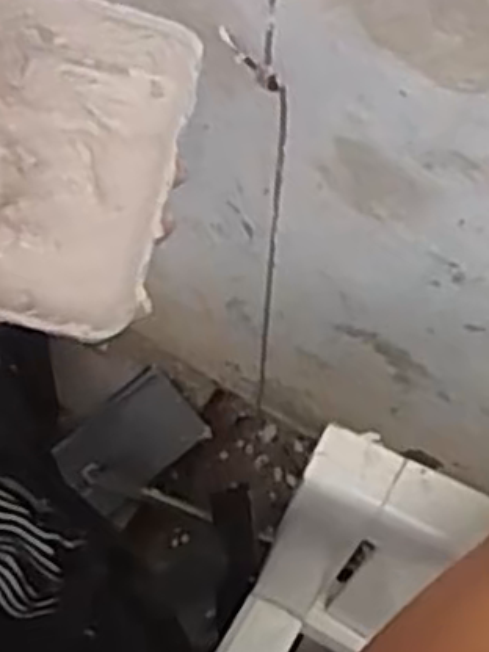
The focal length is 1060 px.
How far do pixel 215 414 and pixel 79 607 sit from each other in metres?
1.05

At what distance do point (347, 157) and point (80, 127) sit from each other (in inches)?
8.75

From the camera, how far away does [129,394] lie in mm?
1462

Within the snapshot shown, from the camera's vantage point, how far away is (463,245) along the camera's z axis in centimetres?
72.6

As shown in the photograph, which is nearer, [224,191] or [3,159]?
[3,159]

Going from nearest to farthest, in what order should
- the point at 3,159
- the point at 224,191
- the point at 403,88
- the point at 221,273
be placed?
the point at 3,159 < the point at 403,88 < the point at 224,191 < the point at 221,273

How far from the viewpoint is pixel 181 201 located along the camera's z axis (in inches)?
37.45

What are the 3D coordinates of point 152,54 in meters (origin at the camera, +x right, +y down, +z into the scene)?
(-0.047, -0.138, 0.552)

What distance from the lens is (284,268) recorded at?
0.94 m

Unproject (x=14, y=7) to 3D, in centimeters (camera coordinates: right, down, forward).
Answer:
(-11.4, -15.8, 54.1)

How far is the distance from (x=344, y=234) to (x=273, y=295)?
20.8 centimetres

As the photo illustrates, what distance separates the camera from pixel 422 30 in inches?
21.82

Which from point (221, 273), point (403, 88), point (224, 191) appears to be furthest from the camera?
point (221, 273)

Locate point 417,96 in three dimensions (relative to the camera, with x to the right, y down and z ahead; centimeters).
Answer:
(9.7, -12.8, 60.6)

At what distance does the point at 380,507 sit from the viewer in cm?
60.6

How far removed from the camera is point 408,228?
74.6 centimetres

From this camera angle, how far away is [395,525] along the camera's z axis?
61.4 cm

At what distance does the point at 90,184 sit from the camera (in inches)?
20.86

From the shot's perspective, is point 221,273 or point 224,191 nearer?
point 224,191

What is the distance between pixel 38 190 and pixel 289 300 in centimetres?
48.9

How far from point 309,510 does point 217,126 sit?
0.30 meters

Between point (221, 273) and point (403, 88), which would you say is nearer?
point (403, 88)

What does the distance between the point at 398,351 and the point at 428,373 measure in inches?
1.54
